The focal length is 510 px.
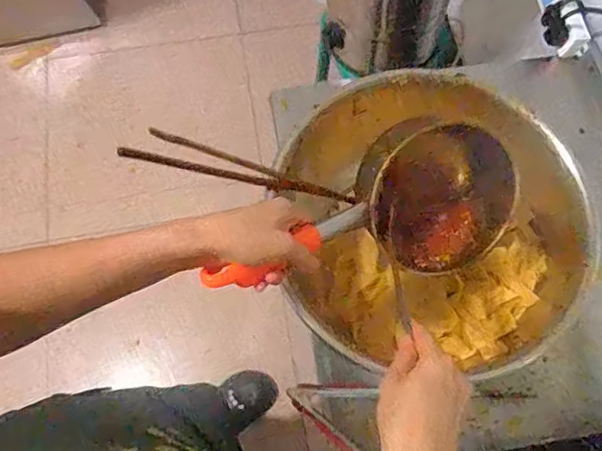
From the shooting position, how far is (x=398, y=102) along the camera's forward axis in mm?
679

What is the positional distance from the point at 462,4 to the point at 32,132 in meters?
1.315

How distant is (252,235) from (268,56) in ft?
4.291

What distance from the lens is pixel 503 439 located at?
2.167 feet

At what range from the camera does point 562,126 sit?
0.868 m

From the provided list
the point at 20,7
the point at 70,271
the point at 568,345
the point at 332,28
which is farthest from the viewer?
the point at 20,7

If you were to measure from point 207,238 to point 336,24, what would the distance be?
67.6 centimetres

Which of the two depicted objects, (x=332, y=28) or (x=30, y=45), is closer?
(x=332, y=28)

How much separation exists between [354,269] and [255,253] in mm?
321

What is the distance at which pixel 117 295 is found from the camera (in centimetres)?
41.5

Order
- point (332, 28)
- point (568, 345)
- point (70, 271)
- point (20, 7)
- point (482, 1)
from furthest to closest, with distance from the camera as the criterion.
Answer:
point (20, 7)
point (482, 1)
point (332, 28)
point (568, 345)
point (70, 271)

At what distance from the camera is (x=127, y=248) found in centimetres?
39.2

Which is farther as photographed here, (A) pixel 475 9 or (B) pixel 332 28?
(A) pixel 475 9

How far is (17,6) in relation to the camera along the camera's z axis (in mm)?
1595

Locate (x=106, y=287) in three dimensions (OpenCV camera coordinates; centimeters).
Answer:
(-14.7, 4.7, 40.1)

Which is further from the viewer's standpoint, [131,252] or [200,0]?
[200,0]

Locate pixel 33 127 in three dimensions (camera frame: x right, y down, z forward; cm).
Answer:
(-82.2, -30.3, 164.7)

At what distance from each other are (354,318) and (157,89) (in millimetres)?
1234

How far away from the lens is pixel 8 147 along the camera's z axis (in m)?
1.630

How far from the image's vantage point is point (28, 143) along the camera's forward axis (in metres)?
1.649

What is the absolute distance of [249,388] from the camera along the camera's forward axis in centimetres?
122.7

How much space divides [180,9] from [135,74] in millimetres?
251

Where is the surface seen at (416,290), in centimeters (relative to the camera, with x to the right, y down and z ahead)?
(15.5, 8.7, 68.2)
